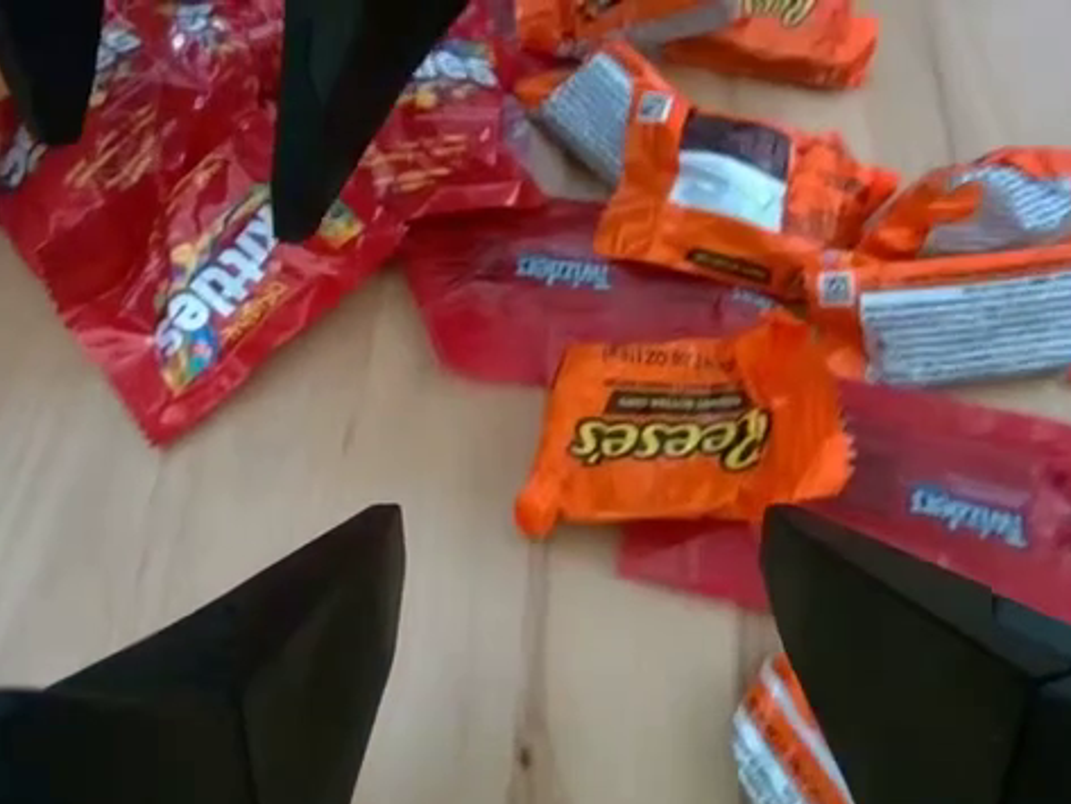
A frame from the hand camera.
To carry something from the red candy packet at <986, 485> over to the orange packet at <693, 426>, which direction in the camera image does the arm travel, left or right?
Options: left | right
left
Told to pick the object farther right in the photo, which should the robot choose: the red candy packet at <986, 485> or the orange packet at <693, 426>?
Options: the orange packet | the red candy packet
the red candy packet
